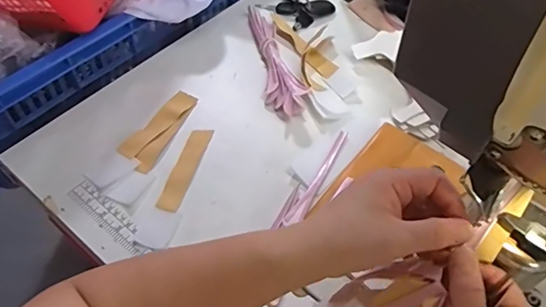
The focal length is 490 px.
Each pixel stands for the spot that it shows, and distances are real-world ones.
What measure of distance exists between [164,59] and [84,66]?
0.342ft

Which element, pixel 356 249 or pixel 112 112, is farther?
pixel 112 112

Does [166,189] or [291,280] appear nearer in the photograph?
[291,280]

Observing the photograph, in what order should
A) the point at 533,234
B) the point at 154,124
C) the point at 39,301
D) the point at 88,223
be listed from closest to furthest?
the point at 533,234, the point at 39,301, the point at 88,223, the point at 154,124

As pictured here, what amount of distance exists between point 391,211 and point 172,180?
0.296 meters

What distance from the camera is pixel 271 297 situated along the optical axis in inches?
14.39

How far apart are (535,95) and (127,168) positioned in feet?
1.486

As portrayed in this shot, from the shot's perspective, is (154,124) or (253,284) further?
(154,124)

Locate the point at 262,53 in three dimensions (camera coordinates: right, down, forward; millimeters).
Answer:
(-15, -139, 681)

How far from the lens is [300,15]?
2.427 ft

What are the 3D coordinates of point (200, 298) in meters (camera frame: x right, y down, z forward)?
(-0.053, 0.105, 0.353)

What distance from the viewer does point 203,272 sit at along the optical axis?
355 millimetres

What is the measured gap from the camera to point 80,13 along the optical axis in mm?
581

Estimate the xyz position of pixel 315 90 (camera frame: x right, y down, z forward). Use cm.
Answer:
(5.6, -8.3, 63.9)

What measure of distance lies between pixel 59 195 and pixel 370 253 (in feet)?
1.201

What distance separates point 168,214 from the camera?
53.0cm

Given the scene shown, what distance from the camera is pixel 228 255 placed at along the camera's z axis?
356 millimetres

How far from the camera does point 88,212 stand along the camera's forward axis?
529 mm

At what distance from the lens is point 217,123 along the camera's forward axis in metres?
0.611

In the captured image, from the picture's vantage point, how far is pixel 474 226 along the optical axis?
0.332m

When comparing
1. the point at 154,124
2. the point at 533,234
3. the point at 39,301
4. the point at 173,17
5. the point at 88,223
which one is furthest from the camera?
the point at 173,17

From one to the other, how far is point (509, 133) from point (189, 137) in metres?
0.426

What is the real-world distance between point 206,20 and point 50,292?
19.04 inches
